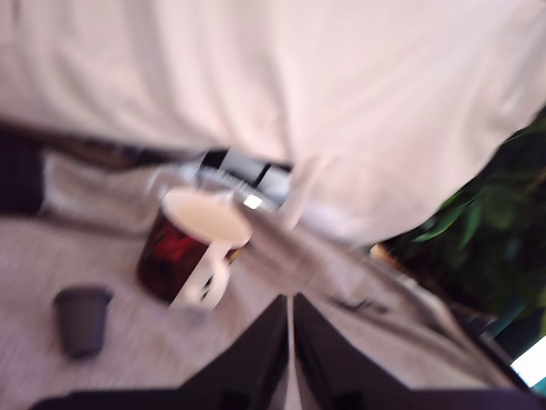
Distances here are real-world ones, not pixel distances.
Euclidean distance pixel (176,293) to pixel (354,381) ... 27.2cm.
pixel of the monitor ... Not in this picture.
pixel of the cup ... (187,248)
closest to lens, pixel (185,294) or pixel (263,379) ... Pixel (263,379).
